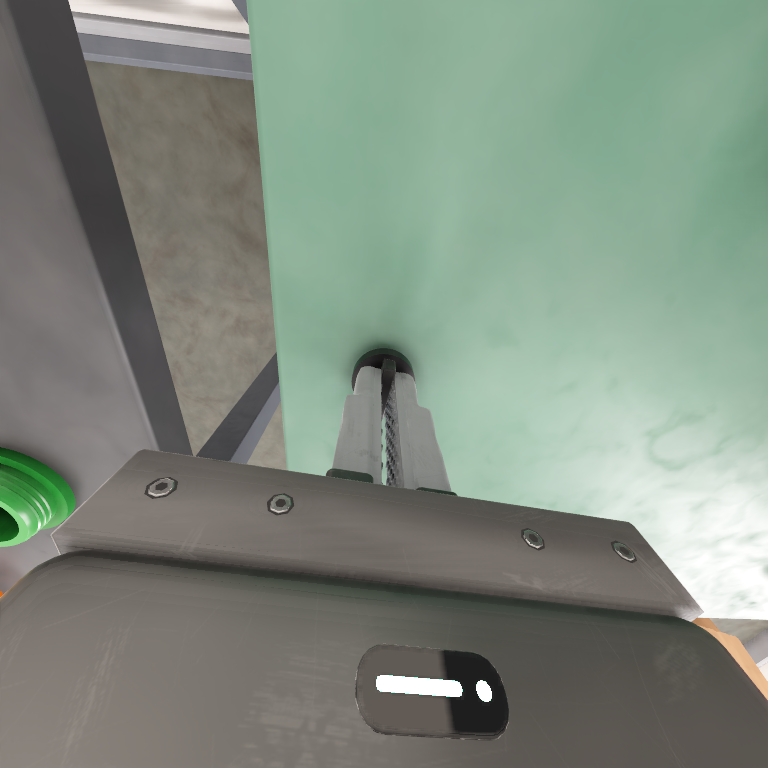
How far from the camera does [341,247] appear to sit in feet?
0.437

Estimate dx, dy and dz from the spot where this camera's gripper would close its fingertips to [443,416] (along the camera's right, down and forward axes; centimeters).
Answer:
(3.5, 1.7, 2.4)

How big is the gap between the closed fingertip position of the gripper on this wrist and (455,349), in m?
0.042

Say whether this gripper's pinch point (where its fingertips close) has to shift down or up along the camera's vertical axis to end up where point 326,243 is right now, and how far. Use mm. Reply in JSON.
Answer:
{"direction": "up", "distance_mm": 63}

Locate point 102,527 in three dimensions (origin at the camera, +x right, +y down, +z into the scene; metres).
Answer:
(-0.043, 0.022, 0.046)

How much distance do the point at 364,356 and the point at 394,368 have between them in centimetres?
2.0

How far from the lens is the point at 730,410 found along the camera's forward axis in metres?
0.177

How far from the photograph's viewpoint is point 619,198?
0.413 ft

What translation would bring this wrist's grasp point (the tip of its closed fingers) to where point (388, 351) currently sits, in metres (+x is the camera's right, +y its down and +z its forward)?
(0.003, -0.018, -0.002)

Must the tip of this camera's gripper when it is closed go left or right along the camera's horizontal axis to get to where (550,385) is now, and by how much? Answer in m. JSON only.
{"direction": "right", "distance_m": 0.092}

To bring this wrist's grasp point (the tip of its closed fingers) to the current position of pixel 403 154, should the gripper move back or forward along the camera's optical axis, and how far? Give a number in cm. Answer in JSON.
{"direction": "back", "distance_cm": 3.5}

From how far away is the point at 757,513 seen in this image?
22.1cm

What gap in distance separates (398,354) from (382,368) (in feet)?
0.045

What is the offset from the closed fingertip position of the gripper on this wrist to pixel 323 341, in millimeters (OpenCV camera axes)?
(-30, -23, 1)

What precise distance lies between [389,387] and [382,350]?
0.021 meters

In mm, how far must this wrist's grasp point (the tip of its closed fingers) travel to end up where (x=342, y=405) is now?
32

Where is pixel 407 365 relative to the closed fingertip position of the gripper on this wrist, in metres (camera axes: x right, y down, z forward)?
(0.012, -0.011, -0.002)

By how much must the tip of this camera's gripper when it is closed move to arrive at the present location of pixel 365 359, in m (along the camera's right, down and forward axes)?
(-0.009, -0.014, -0.004)

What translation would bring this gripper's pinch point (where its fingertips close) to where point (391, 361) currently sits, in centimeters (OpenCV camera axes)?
(0.4, -1.2, -0.6)

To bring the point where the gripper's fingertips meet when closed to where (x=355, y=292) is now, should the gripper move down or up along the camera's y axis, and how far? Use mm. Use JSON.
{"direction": "up", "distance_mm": 44}
